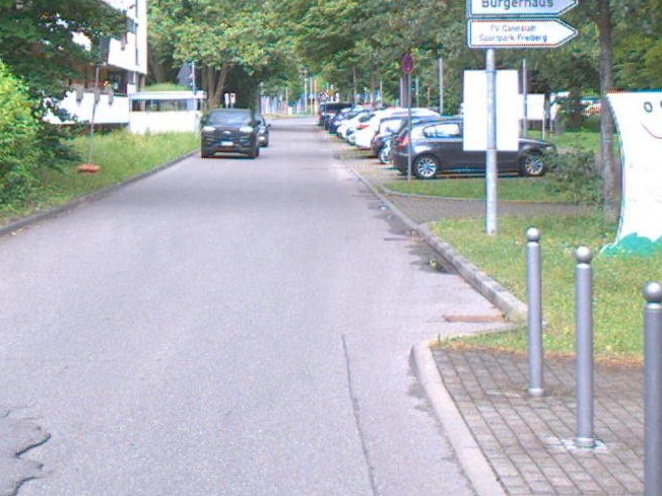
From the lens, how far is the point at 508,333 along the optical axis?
11811 millimetres

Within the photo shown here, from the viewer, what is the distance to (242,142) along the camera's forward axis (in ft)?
195

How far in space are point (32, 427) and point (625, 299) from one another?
6576mm

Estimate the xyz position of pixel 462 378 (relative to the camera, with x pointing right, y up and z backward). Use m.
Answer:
(0.79, -0.75, -10.17)

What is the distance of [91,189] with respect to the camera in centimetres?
3203

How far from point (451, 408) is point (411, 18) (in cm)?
2547

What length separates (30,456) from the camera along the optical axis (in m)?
7.90

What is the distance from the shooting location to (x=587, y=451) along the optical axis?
26.2ft

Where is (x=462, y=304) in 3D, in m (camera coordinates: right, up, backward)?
(1.14, -0.47, -14.63)

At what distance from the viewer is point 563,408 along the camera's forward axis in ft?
30.2

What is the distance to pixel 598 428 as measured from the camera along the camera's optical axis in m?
8.53

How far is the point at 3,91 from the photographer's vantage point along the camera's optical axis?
2412 cm

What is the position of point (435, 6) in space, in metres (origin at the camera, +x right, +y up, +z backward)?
(2.11, 4.66, -33.32)

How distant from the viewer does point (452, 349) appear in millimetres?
11070

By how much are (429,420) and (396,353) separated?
2520 millimetres
